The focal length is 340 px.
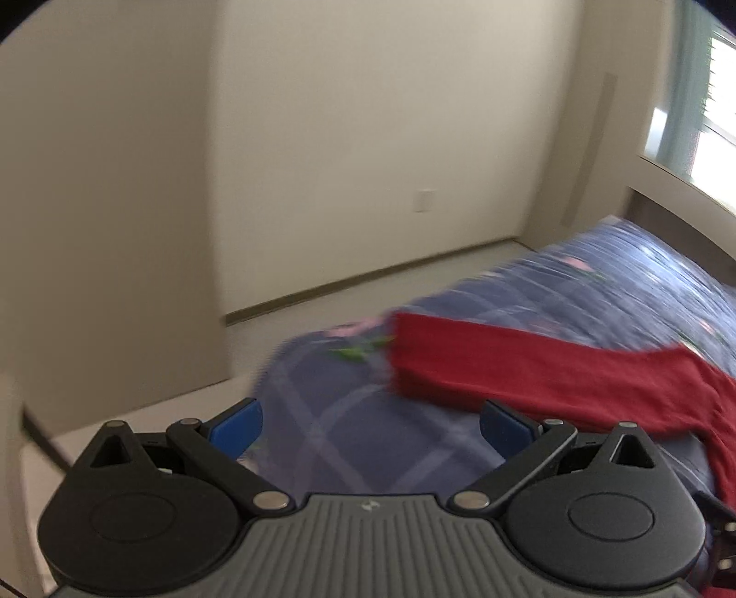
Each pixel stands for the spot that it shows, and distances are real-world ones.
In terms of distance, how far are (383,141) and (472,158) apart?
0.507 metres

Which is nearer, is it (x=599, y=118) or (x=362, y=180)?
(x=362, y=180)

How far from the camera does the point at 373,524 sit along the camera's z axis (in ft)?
0.177

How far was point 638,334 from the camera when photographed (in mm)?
336

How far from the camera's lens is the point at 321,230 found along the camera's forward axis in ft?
3.513

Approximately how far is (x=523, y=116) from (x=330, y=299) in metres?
1.295

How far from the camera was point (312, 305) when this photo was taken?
3.753ft

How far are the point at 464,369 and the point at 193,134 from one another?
55.5 cm

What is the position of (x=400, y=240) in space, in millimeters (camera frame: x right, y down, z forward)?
(115, -310, 1335)

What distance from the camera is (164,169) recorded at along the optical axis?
0.461 metres

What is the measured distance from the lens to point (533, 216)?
1847 mm

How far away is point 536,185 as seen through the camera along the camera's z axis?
174.5 cm

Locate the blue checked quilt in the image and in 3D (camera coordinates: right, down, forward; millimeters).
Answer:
(345, 437), at (-15, 69, 189)

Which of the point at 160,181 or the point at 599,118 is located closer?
the point at 160,181

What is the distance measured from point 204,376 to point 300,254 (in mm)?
496

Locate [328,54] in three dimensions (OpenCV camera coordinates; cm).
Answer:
(-11.5, -70.1, 69.9)

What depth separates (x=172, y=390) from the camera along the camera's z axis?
2.435 ft

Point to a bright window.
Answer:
[718,92]

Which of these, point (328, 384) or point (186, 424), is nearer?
point (186, 424)

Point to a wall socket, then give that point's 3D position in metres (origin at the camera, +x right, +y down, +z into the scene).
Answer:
[423,201], at (0.206, -0.462, 1.283)
